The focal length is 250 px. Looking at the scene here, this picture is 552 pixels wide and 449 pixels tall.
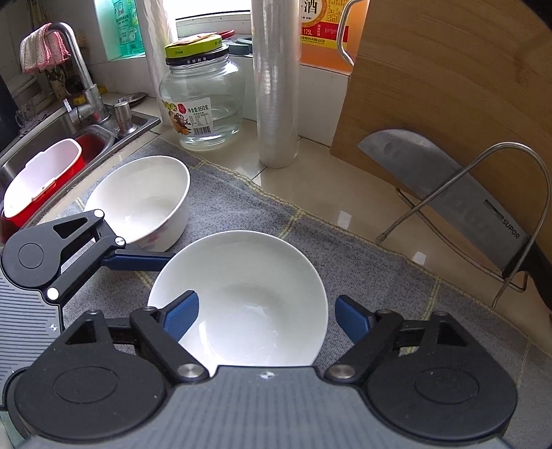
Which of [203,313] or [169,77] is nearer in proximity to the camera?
[203,313]

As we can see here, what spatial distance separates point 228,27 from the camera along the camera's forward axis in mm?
376

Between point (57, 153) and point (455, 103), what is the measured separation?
0.669 m

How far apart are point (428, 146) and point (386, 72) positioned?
69 millimetres

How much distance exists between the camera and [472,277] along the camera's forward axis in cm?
19.7

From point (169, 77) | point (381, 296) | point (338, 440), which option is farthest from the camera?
point (169, 77)

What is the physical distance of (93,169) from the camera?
0.334 meters

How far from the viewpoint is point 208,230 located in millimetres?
238

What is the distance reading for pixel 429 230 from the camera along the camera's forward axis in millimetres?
234

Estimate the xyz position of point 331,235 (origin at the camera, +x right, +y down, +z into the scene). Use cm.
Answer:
(6.0, -0.1, 23.4)

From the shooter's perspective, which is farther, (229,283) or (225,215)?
(225,215)

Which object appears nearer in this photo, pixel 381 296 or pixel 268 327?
pixel 268 327

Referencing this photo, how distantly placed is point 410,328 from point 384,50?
0.201 m

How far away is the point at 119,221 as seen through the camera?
23.6cm

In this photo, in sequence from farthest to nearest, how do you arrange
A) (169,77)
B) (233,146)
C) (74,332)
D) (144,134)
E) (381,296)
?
(144,134) → (233,146) → (169,77) → (381,296) → (74,332)

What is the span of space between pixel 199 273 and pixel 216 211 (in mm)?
104

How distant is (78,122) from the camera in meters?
0.413

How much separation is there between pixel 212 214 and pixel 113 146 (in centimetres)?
25.3

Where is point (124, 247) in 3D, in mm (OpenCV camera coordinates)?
(-96, 7, 155)

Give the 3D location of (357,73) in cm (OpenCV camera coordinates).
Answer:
(7.6, -13.7, 17.4)

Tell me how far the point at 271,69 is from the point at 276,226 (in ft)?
0.509

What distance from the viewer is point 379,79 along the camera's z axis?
0.166 metres

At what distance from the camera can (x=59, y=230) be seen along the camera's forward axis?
12.7 centimetres
